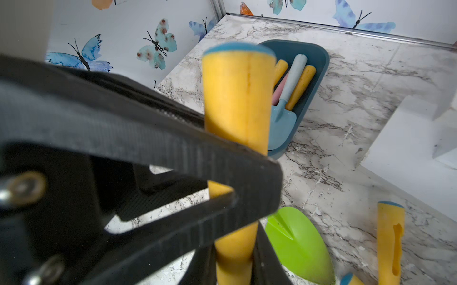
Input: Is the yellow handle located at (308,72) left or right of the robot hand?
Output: right
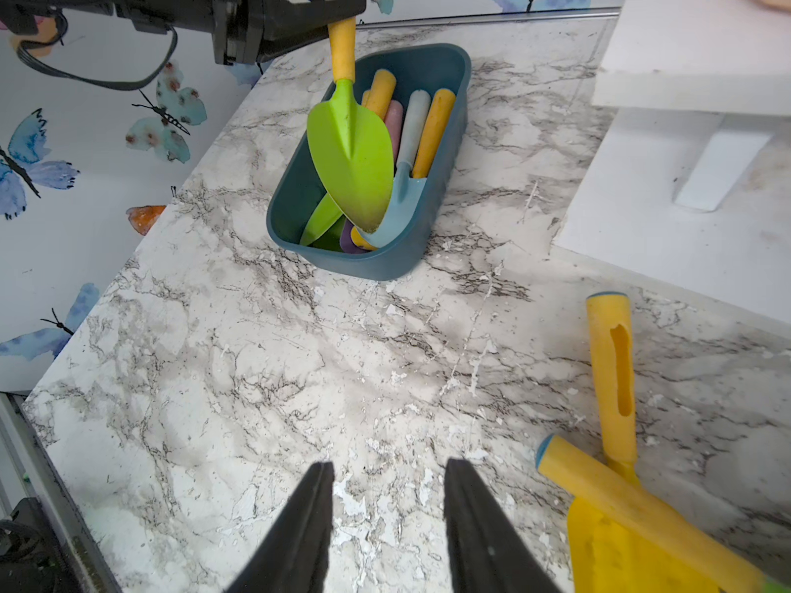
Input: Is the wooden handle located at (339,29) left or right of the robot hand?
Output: left
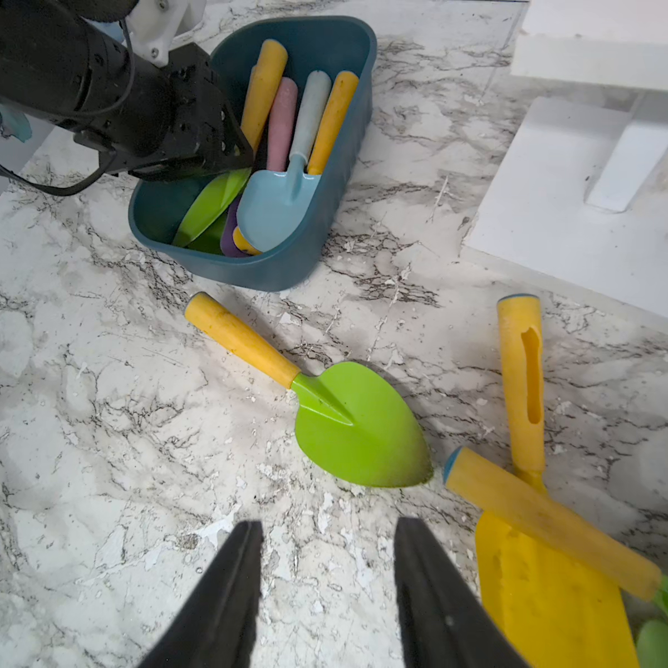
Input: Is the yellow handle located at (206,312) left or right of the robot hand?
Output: left
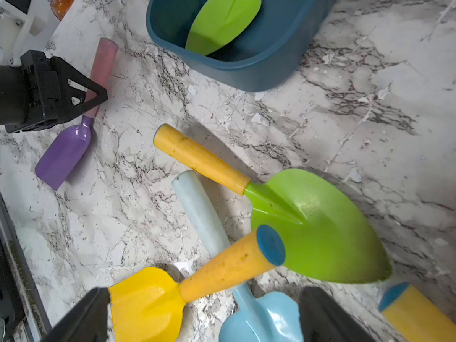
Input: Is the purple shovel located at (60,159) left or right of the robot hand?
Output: left
